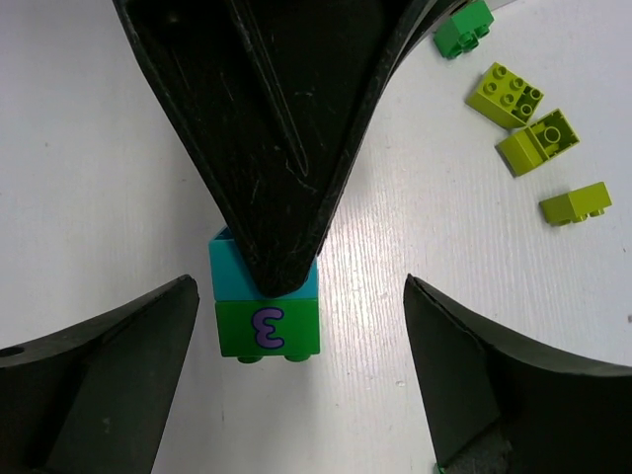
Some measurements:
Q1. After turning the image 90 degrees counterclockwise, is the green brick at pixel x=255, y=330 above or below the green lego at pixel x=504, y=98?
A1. below

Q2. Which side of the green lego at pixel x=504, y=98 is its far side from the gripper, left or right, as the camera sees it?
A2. right

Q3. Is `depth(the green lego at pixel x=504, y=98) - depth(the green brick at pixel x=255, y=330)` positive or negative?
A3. positive

